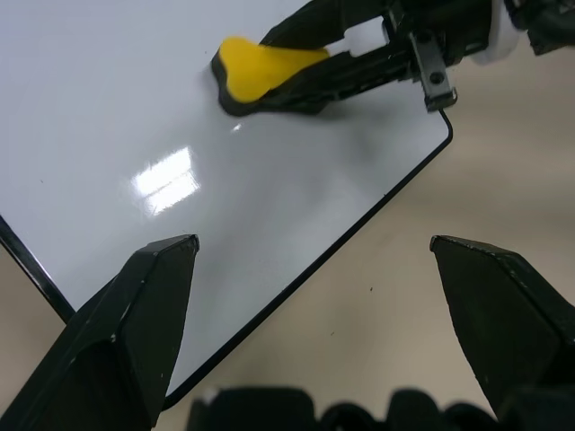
Which of the two, pixel <121, 98> or pixel <183, 305>, is further from the camera?
pixel <121, 98>
How much farther away does pixel <345, 145> sit than pixel <534, 16>?
0.074 m
Straight-line distance, pixel <116, 93> to pixel <183, 305>?
0.116 m
How distant is pixel <121, 98> from pixel <273, 259>?
0.104 m
At what distance from the camera does pixel <116, 93> appear?
0.159 m
